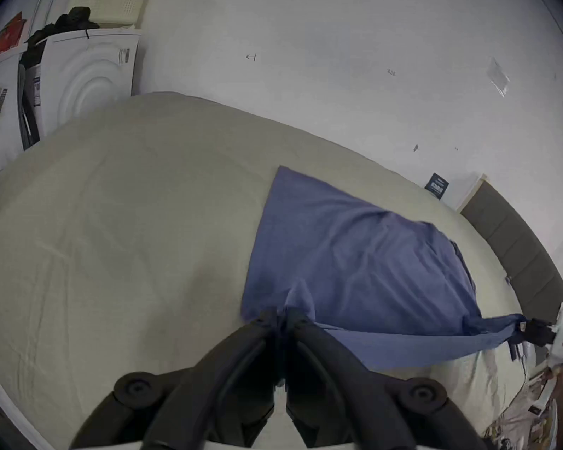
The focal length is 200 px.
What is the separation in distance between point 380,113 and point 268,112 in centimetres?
56.3

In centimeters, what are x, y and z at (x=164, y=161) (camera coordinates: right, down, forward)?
(-23.1, -12.7, 34.3)

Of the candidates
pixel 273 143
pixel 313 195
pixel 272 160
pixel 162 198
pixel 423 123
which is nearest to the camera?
pixel 162 198

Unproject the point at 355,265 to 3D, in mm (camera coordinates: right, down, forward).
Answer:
(121, 65, 307)

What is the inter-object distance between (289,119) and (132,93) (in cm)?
96.4

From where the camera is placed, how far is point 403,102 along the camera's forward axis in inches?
30.22

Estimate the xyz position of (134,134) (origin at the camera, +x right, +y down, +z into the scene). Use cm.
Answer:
(-37.8, -23.4, 39.0)

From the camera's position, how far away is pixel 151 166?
0.319m

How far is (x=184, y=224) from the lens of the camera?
0.255 m

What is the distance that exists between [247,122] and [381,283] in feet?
2.369

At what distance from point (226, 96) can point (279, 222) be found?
2.846 ft

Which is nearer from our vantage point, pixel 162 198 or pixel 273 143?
pixel 162 198

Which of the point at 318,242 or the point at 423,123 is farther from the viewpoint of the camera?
the point at 423,123

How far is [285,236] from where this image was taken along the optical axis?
11.98 inches

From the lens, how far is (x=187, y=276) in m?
0.207

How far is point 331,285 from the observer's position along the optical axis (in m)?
0.268

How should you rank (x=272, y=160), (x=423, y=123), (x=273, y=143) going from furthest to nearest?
(x=423, y=123), (x=273, y=143), (x=272, y=160)

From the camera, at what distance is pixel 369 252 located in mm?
339

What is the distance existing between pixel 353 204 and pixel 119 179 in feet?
1.539

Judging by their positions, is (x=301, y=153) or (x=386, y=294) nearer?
(x=386, y=294)

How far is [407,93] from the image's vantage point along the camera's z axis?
2.403ft

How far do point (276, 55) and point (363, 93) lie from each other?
1.461ft

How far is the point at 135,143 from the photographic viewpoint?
0.359 meters
